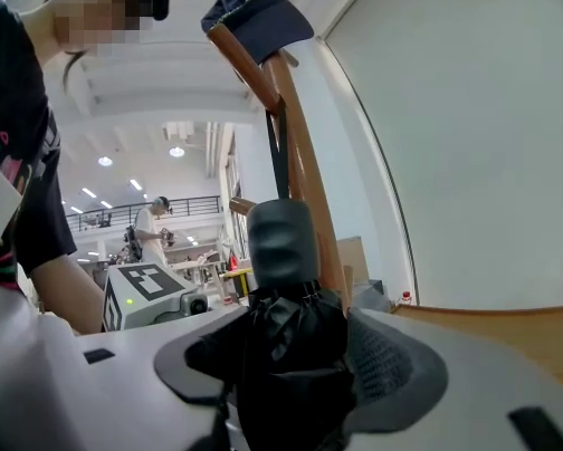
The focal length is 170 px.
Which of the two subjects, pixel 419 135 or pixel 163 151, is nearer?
pixel 419 135

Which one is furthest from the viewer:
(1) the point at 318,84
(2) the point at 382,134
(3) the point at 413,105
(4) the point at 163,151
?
(4) the point at 163,151

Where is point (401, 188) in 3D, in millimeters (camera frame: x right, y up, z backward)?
(627, 199, -753)

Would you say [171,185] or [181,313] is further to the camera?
[171,185]

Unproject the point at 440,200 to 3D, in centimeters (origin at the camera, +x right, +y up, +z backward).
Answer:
(71.8, 11.6, -57.7)

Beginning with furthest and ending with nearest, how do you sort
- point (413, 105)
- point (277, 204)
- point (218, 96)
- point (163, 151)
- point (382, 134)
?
point (163, 151) > point (218, 96) > point (382, 134) > point (413, 105) > point (277, 204)

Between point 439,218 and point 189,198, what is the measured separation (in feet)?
18.834

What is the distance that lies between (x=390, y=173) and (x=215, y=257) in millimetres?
1989

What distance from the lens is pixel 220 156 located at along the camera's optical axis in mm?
4539

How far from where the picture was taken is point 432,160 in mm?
576

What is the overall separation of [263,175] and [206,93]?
3.946 ft

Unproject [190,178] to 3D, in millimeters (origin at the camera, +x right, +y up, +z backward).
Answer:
(-2921, 1507, -5005)

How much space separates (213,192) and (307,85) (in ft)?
16.136

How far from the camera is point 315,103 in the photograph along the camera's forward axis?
972mm

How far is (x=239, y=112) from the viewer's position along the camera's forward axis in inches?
68.98

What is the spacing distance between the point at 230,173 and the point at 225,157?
1.574ft

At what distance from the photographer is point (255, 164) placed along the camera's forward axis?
6.904ft

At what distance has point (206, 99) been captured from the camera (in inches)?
62.11

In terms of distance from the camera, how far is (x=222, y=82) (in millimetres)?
1513

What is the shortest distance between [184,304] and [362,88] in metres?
1.292

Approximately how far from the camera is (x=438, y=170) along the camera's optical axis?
562 millimetres

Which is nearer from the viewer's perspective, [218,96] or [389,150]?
[389,150]

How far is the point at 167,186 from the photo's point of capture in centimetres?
463.4
